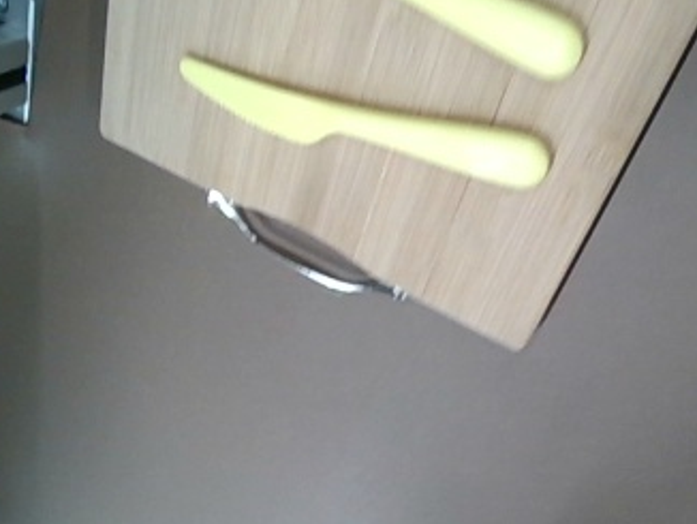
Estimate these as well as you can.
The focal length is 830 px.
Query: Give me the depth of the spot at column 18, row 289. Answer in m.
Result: 0.538
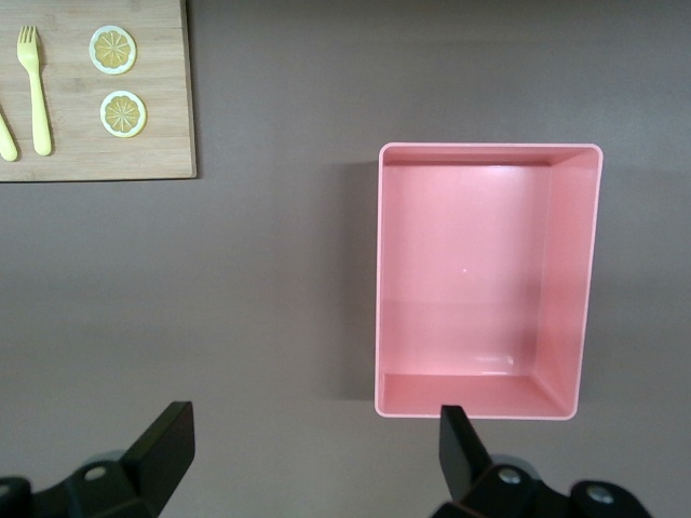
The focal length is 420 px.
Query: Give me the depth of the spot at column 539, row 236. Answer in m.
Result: 0.567
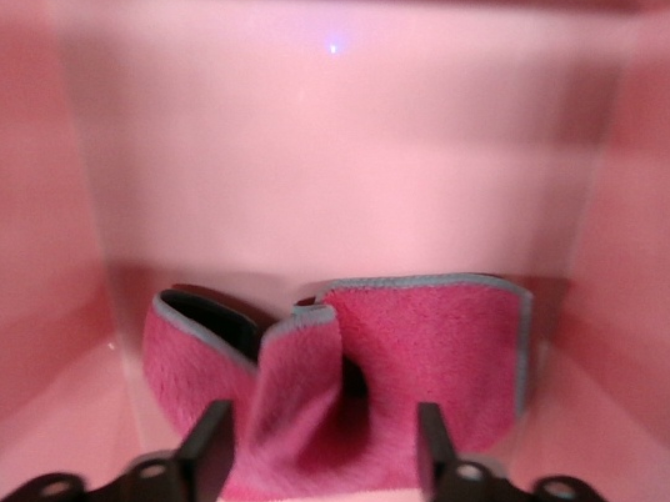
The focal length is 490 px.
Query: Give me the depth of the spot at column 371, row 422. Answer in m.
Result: 0.221
